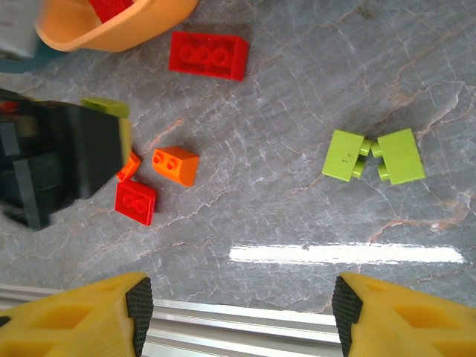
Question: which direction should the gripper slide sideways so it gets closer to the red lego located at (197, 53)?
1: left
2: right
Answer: 1

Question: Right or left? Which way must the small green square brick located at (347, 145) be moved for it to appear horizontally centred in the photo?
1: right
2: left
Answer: 2

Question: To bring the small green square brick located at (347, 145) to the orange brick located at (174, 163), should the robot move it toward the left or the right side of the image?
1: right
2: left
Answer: 2

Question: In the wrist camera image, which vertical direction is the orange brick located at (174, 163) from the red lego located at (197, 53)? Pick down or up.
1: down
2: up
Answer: 1

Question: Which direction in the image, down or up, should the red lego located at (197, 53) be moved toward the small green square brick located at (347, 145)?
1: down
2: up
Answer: 1

